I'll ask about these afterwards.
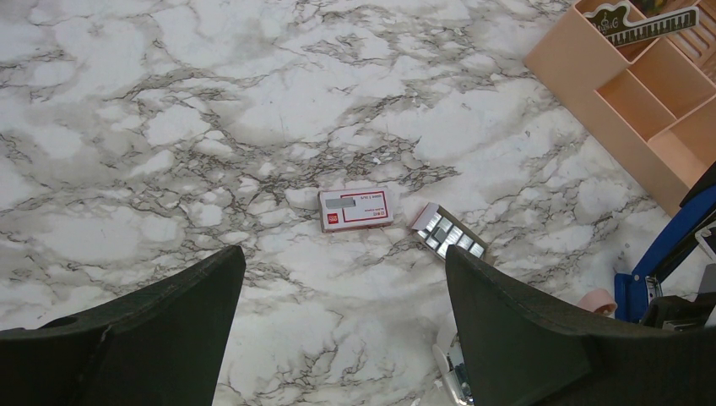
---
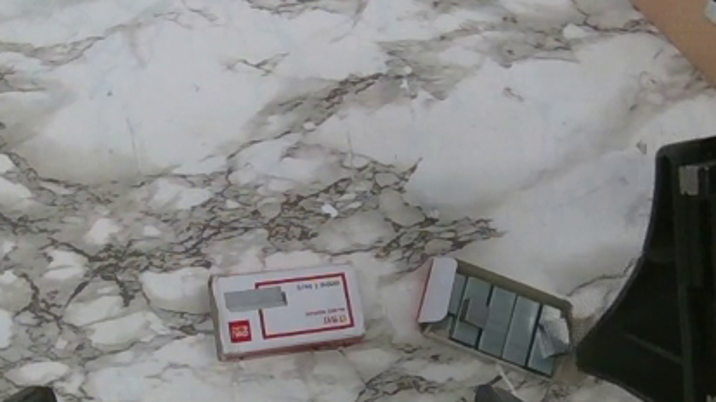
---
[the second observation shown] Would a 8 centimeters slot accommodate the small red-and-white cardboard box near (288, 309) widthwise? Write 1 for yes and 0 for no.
1

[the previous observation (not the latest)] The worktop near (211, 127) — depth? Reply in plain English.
Roughly 36.1 centimeters from the viewpoint.

